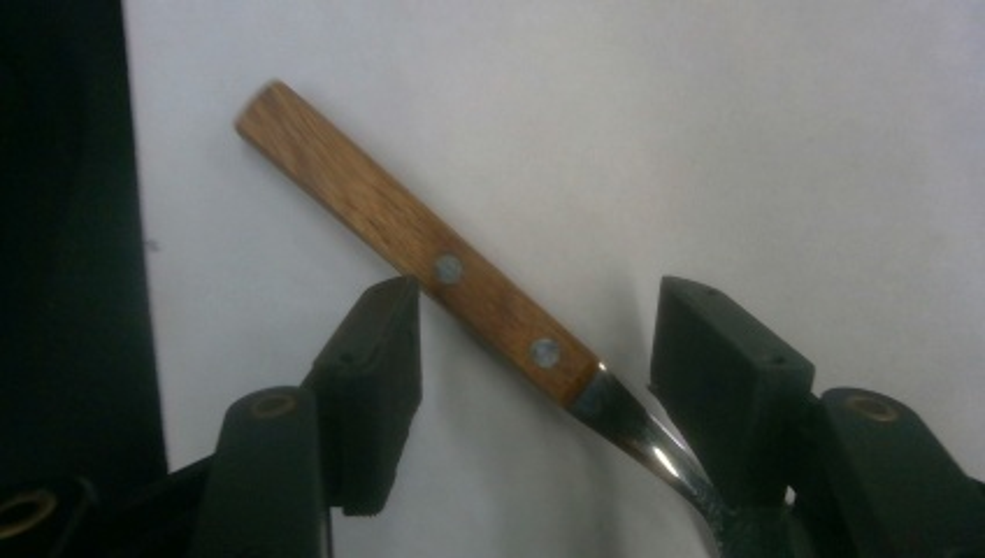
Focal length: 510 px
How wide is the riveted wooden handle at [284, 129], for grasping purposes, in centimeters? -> approximately 1.4 centimeters
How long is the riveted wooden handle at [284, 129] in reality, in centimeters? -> approximately 9.6 centimeters
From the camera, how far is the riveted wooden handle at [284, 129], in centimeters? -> approximately 11.2 centimeters
